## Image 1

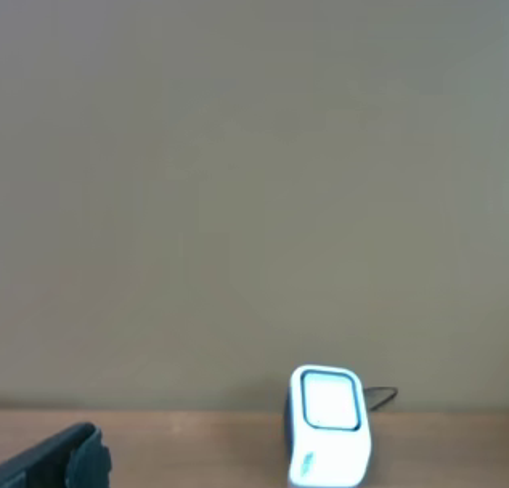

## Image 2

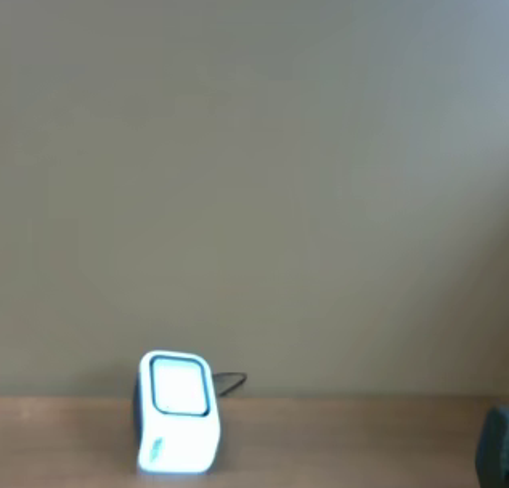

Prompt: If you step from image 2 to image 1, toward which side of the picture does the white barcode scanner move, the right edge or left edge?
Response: Right edge

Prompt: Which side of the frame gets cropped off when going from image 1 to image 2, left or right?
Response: Left

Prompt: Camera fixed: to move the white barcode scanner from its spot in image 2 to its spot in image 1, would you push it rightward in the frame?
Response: Yes

